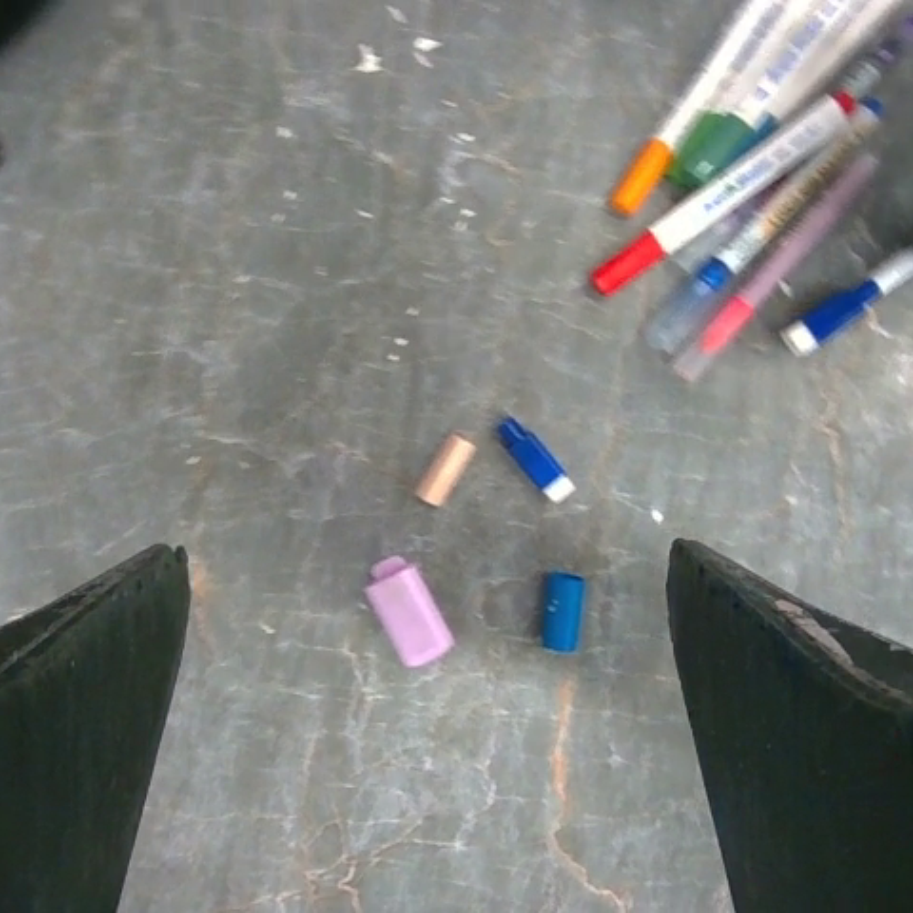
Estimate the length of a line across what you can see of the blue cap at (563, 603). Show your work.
True size ≈ 3.2 cm
Edges: (561, 651), (565, 573)
Size in the image = sqrt((565 - 561)^2 + (651 - 573)^2) = 78 px
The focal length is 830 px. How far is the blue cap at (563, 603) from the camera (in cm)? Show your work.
Distance from the camera = focal length * true size / size in the image = 830 * 3.2 / 78 = 34.1 cm
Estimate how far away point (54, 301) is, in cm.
34.9
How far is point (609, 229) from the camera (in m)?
0.35
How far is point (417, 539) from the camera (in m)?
0.35
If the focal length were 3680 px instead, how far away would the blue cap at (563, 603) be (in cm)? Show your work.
Distance from the camera = focal length * true size / size in the image = 3680 * 3.2 / 78 = 151.0 cm
